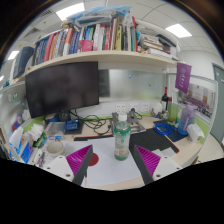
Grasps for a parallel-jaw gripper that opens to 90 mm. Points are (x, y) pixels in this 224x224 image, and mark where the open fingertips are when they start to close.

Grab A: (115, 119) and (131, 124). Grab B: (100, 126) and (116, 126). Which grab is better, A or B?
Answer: A

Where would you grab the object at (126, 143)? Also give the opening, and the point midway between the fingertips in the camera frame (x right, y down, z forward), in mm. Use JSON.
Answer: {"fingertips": [[114, 123], [130, 123]], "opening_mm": 53, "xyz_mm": [34, 41, 294]}

